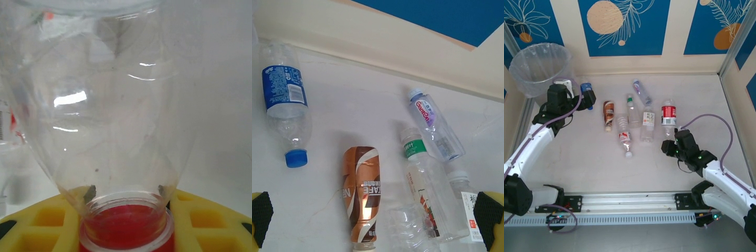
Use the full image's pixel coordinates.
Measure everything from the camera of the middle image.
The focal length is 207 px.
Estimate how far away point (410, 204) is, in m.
0.357
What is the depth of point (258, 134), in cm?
32.9
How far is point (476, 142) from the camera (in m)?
0.541
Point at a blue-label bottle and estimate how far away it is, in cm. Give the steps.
Location: (284, 105)
Edge pixels: (266, 108), (306, 99)
Size in pixels = √((306 − 266)² + (108 − 99)²) = 41 px
Physical size ≈ 6.3 cm
Distance = focal length × physical size ÷ size in pixels = 207 × 6.3 ÷ 41 = 31.8 cm
